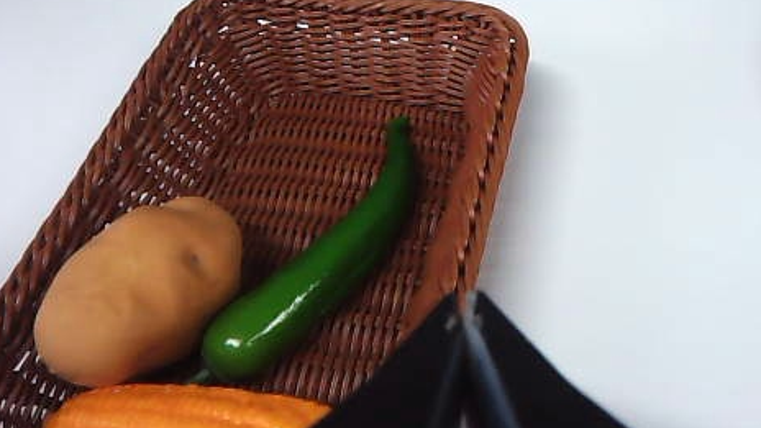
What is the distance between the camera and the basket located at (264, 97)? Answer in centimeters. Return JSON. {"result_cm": 43.9}
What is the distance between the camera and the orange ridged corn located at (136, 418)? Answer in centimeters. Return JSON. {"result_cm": 28.4}
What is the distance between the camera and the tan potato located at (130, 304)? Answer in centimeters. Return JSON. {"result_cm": 29.1}
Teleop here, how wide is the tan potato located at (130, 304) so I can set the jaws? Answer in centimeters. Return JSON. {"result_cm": 6.1}
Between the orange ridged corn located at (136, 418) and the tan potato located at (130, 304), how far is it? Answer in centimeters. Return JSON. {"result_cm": 4.4}
